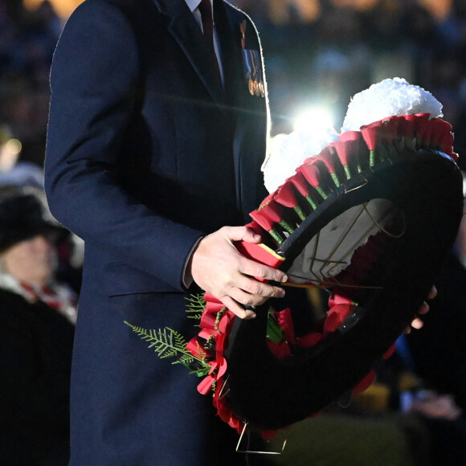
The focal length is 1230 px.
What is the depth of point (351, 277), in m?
1.546
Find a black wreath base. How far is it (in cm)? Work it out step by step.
Position in the image: (375, 312)
Endpoints: (252, 425), (452, 162)
Size in the image = sqrt((452 - 252)^2 + (425 - 162)^2) = 330 px
Real size: about 40.4 cm
Depth = focal length * real size / size in the image = 1230 * 40.4 / 330 = 150.6 cm
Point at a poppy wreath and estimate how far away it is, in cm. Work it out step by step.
Position in the image: (353, 280)
Endpoints: (232, 427), (439, 120)
Size in the image = sqrt((439 - 232)^2 + (427 - 120)^2) = 370 px
Real size: about 43.9 cm
Depth = focal length * real size / size in the image = 1230 * 43.9 / 370 = 145.9 cm
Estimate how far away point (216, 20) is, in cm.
164.6
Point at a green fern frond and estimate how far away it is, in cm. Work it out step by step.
Position in the image: (172, 348)
Endpoints: (124, 320), (209, 369)
Size in the image = sqrt((209 - 124)^2 + (369 - 320)^2) = 98 px
Real size: about 11.8 cm
Depth = focal length * real size / size in the image = 1230 * 11.8 / 98 = 148.1 cm
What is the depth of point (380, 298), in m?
1.556
